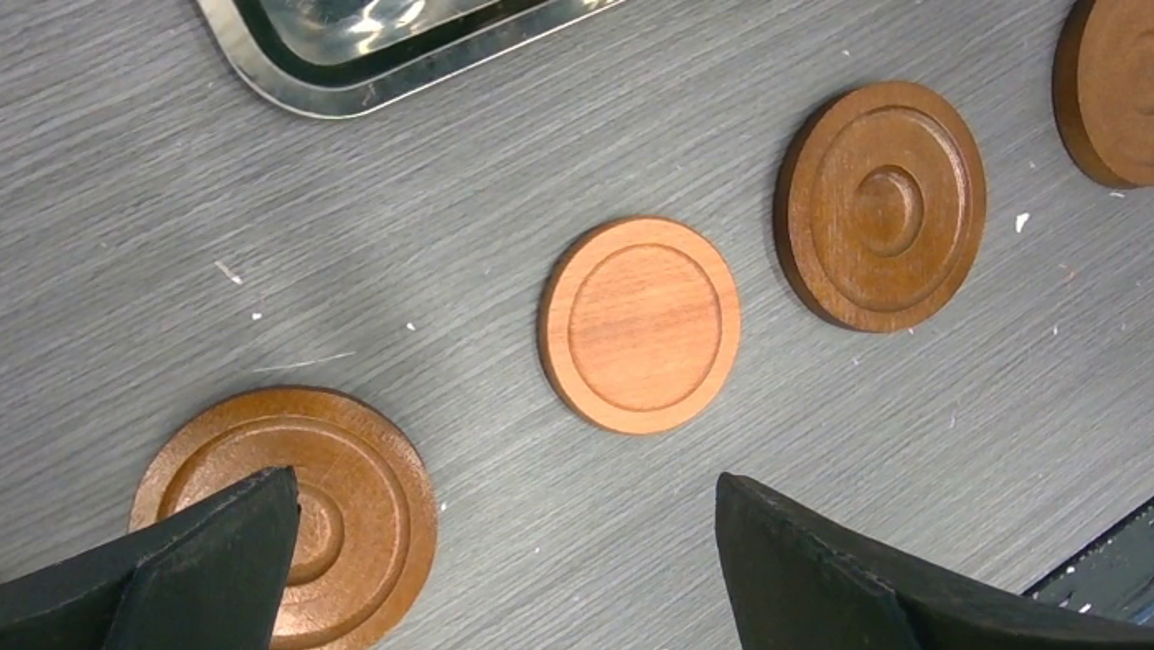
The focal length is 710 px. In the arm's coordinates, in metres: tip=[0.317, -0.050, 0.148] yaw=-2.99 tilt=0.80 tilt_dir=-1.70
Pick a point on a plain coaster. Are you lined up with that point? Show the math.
Plain coaster: at (638, 327)
Going straight down, the gripper lands at: (415, 410)
Error right in the image ≈ 0.092 m
Error up in the image ≈ 0.031 m
Image right, in the arm's axes = (cos(yaw), sin(yaw)) = (cos(-2.99), sin(-2.99)) = (-0.989, -0.151)
Image up, in the arm's axes = (-sin(yaw), cos(yaw)) = (0.151, -0.989)
Move = error right × image right + error up × image up = 0.092 × (-0.989, -0.151) + 0.031 × (0.151, -0.989) = (-0.086, -0.045) m
Target = tip + move = (0.317, -0.050) + (-0.086, -0.045) = (0.231, -0.095) m
Distance to move = √((-0.086)² + (-0.045)²) = 0.097 m
Lined up (within 0.02 m)? 0.097 ≥ 0.02, so no
